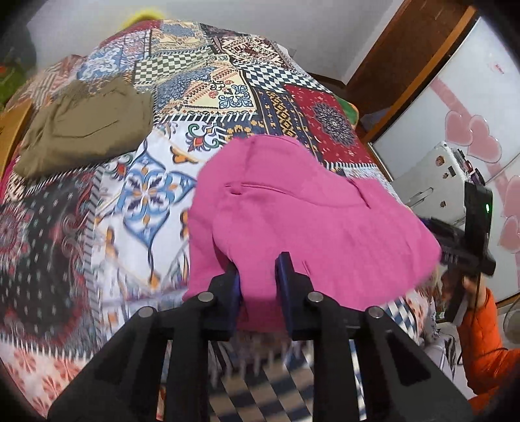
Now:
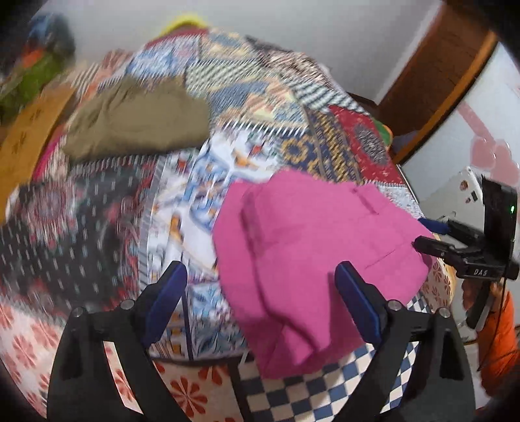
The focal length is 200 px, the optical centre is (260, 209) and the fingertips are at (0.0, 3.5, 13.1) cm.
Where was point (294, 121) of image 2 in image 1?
[242, 104]
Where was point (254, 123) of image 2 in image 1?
[195, 112]
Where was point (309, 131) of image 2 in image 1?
[259, 114]
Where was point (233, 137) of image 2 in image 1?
[172, 131]
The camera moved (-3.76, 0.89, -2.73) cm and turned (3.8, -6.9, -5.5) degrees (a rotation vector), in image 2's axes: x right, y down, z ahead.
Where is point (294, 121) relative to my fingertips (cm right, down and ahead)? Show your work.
Same point in image 1: (242, 104)
Lens distortion: too large to triangulate
Depth by eye: about 30.7 cm
Right of the camera: about 5.7 cm
Down from the camera: about -14.7 cm
Offset = (right, down, depth) - fingertips = (5.7, -14.7, 30.7) - (0.0, 3.5, 13.1) = (5.7, -18.2, 17.6) cm
Between the fingers? no
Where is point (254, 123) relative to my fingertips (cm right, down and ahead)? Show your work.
Same point in image 1: (195, 112)
Lens distortion: too large to triangulate
Depth by eye: about 28.3 cm
Right of the camera: about -0.9 cm
Down from the camera: about -13.1 cm
Offset = (right, down, depth) - fingertips = (-0.9, -13.1, 28.3) - (0.0, 3.5, 13.1) = (-0.9, -16.6, 15.2) cm
Between the fingers? no
